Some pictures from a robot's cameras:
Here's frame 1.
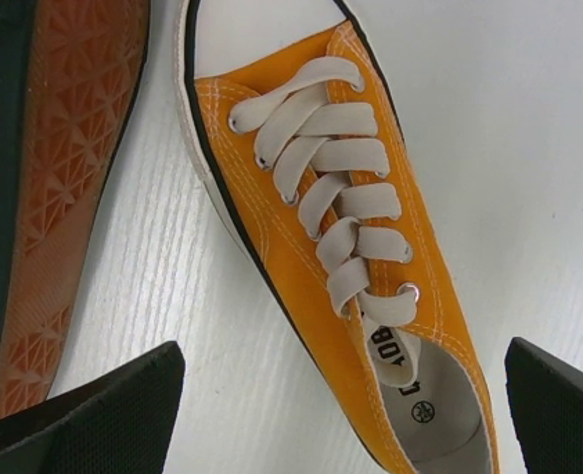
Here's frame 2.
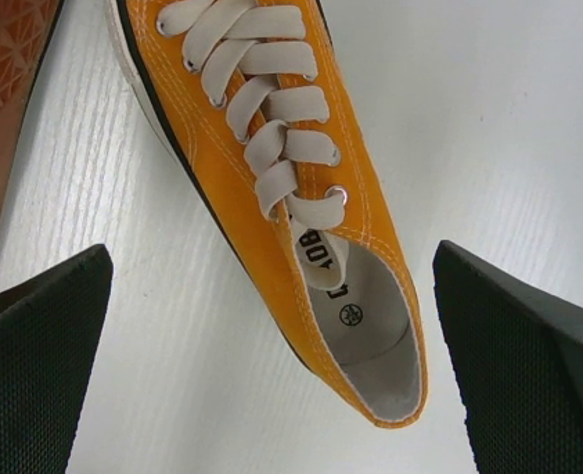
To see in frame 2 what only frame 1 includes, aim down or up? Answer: up
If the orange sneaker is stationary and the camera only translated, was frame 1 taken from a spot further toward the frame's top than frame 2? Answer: yes
